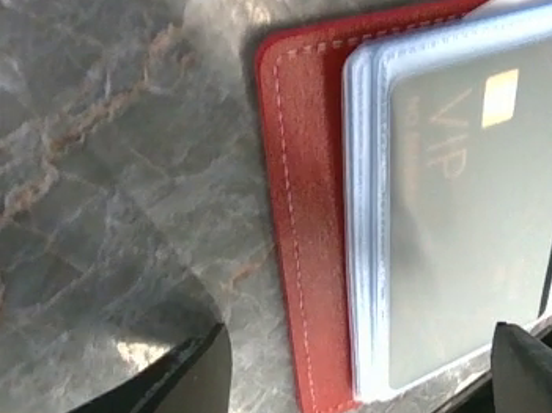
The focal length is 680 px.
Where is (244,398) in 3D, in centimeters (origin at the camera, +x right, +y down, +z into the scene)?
(-0.7, 4.7, 16.6)

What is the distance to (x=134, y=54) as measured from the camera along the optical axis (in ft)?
0.382

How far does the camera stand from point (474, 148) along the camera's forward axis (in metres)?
0.142

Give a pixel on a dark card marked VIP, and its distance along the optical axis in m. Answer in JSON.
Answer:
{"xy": [478, 209], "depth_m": 0.152}

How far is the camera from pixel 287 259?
14.9 centimetres

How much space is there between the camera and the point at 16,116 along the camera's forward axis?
11.4 centimetres

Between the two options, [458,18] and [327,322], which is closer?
[458,18]

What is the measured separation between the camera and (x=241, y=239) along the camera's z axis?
14.3 cm

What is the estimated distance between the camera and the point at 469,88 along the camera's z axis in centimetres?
13.3

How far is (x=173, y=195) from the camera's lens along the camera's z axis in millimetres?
132

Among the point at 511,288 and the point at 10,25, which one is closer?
the point at 10,25

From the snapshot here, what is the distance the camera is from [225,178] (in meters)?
0.134

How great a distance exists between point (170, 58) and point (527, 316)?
121 millimetres

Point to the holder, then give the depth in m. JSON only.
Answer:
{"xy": [305, 190], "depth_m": 0.142}

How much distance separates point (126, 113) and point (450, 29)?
0.202 feet

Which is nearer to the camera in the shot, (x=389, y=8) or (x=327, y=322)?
(x=389, y=8)

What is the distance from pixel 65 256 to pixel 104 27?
42 millimetres

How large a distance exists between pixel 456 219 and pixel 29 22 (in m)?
0.093

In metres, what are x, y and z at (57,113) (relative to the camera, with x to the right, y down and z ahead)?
(-0.034, -0.015, 0.116)
